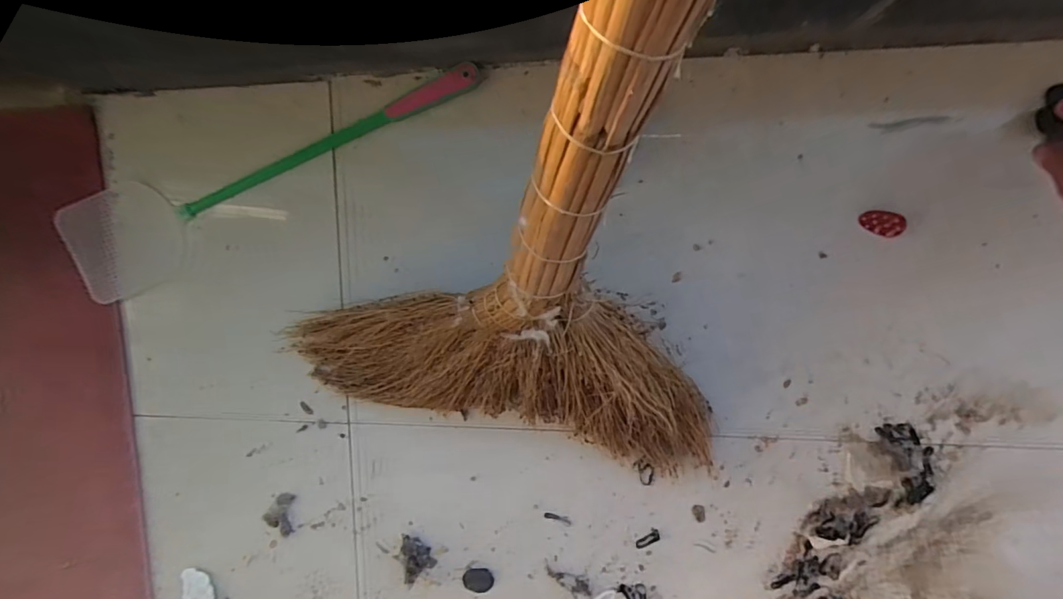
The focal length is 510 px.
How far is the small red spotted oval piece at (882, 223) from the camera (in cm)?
46.6
